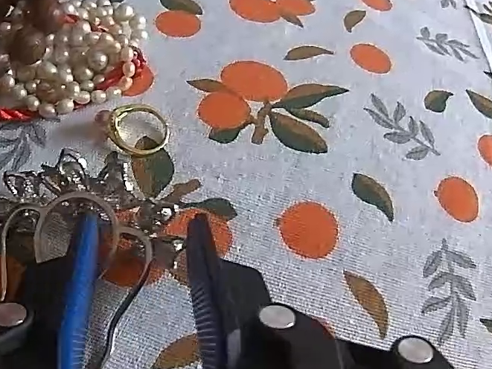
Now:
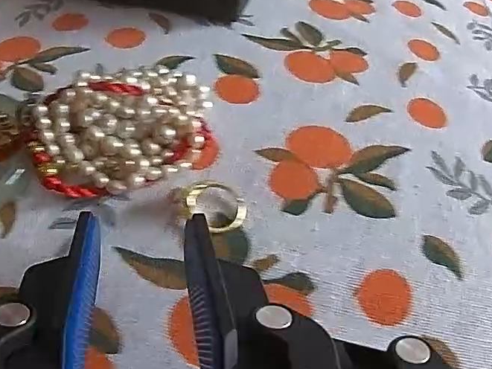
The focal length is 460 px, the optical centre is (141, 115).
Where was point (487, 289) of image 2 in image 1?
[421, 234]
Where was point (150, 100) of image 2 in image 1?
[85, 27]
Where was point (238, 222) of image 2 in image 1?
[164, 146]
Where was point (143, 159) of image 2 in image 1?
[75, 84]
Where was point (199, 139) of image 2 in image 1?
[132, 67]
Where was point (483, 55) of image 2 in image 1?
[438, 11]
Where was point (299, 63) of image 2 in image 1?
[244, 3]
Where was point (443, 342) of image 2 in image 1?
[369, 281]
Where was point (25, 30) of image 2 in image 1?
out of view
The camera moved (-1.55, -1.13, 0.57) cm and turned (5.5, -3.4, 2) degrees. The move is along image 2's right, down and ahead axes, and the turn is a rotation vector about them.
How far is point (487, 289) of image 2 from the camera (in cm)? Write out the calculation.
In image 1: (421, 234)
Lens distortion: too large to triangulate
Depth by eye ≈ 12.0 cm
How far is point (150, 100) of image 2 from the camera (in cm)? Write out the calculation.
In image 1: (85, 27)
Lens distortion: small
Without the rotation = (85, 27) rotated by (-5.5, 3.4, -2) degrees = (111, 74)
Disparity in x = 111 - 150 = -39 px
Pixels from centre = 111 - 141 = -30 px
Depth = (focal length · move right - pixels from centre · move ahead) / disparity = (460 · (-1.55) - (-30) · 0.57) / (-39) = (-713 - (-17.1)) / (-39) = -695.9 / (-39) = 17.8 cm
